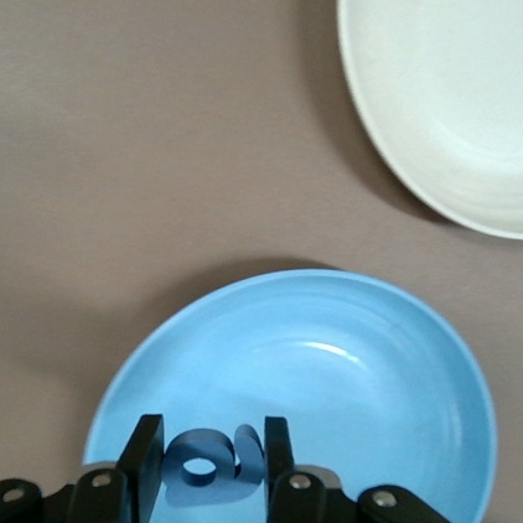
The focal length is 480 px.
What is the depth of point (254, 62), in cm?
21.9
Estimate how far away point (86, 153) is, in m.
0.214
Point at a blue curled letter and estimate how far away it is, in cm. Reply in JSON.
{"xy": [232, 481], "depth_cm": 15.5}
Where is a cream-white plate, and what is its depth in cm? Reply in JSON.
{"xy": [493, 81], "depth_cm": 23.2}
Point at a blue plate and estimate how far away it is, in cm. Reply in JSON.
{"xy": [334, 351], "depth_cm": 23.8}
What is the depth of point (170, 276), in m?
0.228
